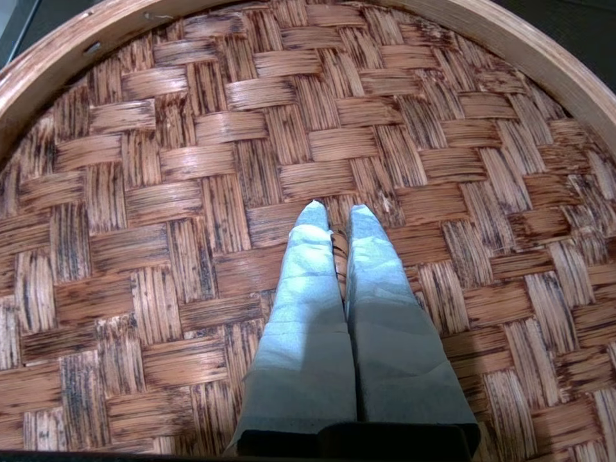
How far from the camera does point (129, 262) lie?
0.137 meters

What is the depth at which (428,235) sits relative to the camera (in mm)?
146

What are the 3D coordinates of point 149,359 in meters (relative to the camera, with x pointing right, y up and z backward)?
(-0.050, -0.040, -0.130)

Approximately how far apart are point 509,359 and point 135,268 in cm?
12.4

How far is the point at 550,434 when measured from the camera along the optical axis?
5.20 inches

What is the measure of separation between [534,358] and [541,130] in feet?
0.299

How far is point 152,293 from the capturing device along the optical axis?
0.135 m

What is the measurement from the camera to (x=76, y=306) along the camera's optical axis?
0.426 feet

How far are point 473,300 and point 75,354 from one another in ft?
0.419

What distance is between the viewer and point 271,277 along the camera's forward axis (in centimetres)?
14.3

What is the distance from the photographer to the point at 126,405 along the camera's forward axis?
0.127m

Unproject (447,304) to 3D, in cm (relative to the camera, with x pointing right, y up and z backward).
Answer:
(4.5, -2.4, -13.7)

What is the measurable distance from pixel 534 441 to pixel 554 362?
0.026 m

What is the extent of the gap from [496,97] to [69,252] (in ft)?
0.562

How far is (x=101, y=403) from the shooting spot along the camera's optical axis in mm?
126

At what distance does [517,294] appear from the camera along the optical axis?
140mm

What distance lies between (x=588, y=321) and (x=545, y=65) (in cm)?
9.5

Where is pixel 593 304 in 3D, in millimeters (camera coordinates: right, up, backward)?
(98, -25, -143)
